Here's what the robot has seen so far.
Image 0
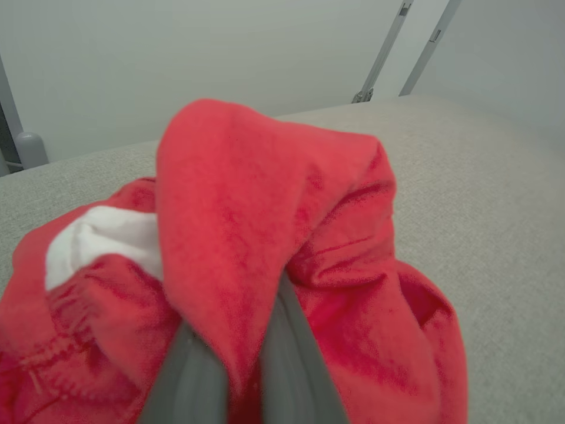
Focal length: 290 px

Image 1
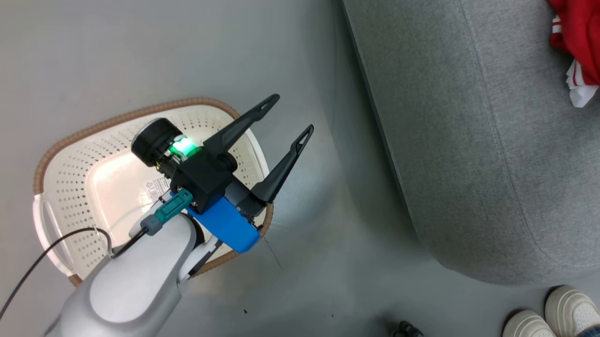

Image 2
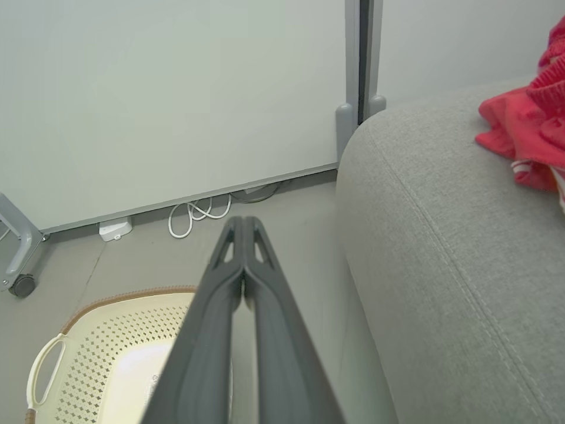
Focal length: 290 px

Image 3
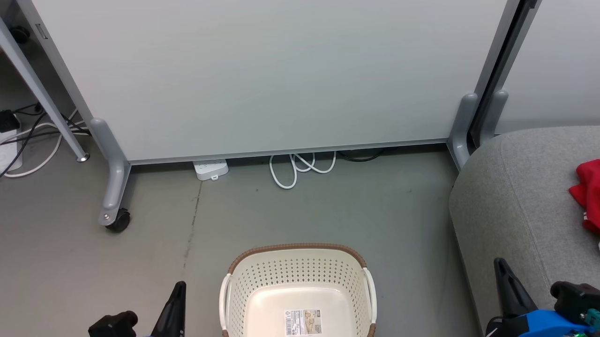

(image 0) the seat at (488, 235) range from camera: 30 cm
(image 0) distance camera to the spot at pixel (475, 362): 19 cm
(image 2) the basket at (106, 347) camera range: 51 cm
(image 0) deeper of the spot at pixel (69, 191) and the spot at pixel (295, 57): the spot at pixel (295, 57)
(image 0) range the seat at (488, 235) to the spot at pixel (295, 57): 63 cm
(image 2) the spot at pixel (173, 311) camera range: 51 cm
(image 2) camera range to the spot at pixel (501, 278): 22 cm
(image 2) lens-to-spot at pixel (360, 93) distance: 69 cm
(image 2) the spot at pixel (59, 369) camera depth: 41 cm
